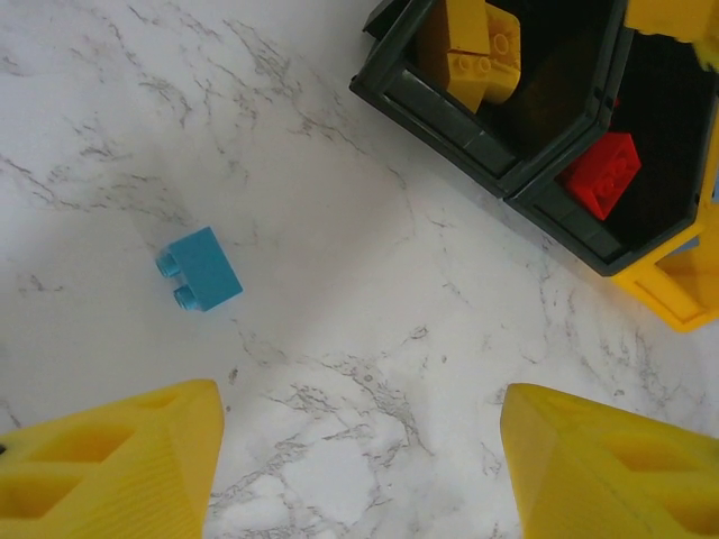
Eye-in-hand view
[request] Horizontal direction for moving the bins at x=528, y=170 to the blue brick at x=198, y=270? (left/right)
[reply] left
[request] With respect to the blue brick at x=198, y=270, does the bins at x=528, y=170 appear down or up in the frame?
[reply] up
